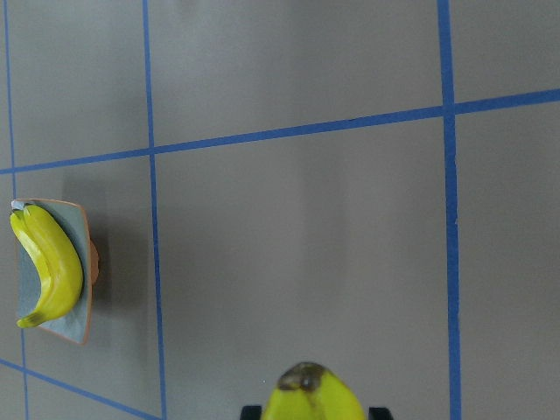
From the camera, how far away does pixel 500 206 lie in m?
0.352

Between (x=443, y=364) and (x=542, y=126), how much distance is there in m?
0.230

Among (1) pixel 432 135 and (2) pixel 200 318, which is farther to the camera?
(2) pixel 200 318

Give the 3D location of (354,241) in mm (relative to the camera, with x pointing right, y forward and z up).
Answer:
(78, 424, -35)

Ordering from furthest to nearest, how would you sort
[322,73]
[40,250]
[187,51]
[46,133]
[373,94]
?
[46,133], [40,250], [187,51], [322,73], [373,94]

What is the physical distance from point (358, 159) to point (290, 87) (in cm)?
11.7

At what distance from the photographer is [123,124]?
24.16 inches

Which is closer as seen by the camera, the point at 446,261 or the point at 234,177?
the point at 446,261

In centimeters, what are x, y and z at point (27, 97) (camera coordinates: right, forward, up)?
(-47.5, 75.6, 20.9)

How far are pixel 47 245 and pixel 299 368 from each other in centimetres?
59.6

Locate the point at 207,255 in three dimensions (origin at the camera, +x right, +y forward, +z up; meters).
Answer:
(-0.096, 0.535, -0.062)

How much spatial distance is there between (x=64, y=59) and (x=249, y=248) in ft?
1.601

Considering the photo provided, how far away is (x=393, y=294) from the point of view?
0.405 metres

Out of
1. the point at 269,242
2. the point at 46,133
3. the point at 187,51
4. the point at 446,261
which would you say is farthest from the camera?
the point at 46,133

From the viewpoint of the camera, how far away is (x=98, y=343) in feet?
2.205

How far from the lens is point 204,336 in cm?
54.5

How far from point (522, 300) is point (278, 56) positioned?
35.0cm

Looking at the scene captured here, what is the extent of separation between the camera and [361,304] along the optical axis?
42.3 centimetres

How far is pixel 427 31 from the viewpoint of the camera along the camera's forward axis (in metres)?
0.377

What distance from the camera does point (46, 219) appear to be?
0.629 m

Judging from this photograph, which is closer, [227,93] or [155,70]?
[227,93]

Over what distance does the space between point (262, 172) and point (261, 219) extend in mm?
56

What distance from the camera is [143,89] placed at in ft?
1.924
